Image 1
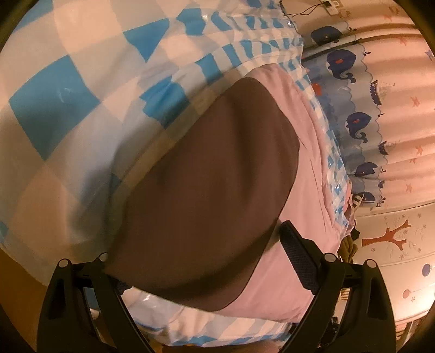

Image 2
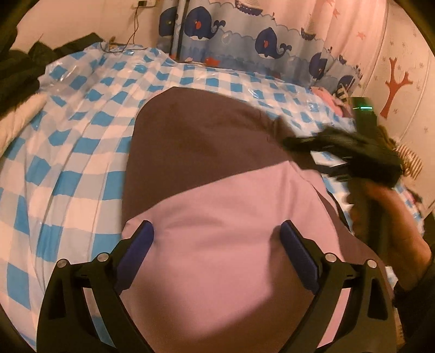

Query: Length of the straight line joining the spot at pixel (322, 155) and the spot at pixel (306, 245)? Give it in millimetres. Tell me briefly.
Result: ~463 mm
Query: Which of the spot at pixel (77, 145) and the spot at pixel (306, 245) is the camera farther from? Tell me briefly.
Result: Farther: the spot at pixel (77, 145)
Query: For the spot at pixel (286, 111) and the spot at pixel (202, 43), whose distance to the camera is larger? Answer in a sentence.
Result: It's the spot at pixel (202, 43).
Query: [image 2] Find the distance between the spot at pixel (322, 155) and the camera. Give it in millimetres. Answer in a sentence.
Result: The camera is 440 mm from the spot at pixel (322, 155).
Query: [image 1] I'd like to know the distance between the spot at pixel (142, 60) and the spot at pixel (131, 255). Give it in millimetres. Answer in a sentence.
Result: It comes to 145 mm.
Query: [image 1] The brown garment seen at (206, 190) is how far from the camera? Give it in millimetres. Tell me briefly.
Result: Estimated at 91 mm.
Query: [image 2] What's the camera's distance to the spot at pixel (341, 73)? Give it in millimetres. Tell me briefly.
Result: Depth: 900 mm.
